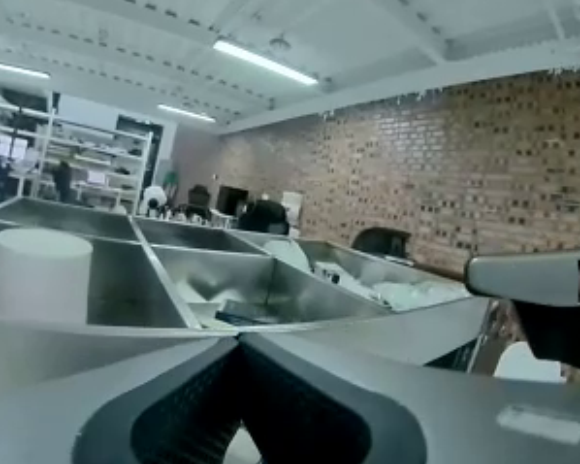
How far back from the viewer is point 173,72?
3.373 m

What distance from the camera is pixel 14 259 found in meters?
0.148

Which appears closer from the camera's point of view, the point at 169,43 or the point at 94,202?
the point at 169,43

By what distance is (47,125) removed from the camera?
2.909 meters

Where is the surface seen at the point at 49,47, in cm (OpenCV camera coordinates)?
(-307.2, -233.8, 248.0)

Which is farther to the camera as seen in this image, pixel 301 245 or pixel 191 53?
pixel 191 53

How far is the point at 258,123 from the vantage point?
166.27 inches

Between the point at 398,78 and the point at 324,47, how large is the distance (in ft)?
2.669

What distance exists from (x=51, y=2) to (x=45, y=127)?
1.757 m

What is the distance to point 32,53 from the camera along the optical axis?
2560 millimetres

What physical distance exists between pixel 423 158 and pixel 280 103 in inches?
88.63

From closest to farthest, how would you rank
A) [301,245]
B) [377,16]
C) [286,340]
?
[286,340]
[301,245]
[377,16]

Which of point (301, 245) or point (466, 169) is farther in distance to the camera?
point (466, 169)

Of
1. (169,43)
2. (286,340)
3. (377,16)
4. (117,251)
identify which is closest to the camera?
(286,340)

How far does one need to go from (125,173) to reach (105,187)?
0.335 meters

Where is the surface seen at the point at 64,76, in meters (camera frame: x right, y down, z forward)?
(-3.099, -2.108, 2.917)

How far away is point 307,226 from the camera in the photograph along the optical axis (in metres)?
3.517

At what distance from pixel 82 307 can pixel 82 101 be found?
4295 millimetres

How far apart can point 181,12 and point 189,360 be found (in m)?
3.156

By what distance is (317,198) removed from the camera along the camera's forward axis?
3.449 meters

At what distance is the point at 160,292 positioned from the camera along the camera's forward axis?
0.240 m

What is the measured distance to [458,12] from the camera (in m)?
1.814

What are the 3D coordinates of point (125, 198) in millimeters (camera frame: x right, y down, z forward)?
(-2286, -406, 3644)
